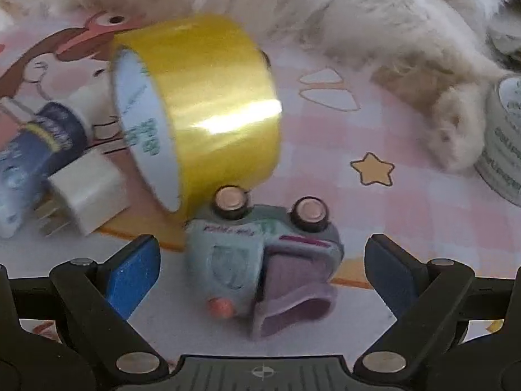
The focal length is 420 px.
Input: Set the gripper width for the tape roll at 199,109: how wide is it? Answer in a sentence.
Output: The tape roll at 199,109 has a width of 2.6 inches.
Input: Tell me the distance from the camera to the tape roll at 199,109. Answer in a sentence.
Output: Measured from the camera, the tape roll at 199,109 is 5.5 inches away.
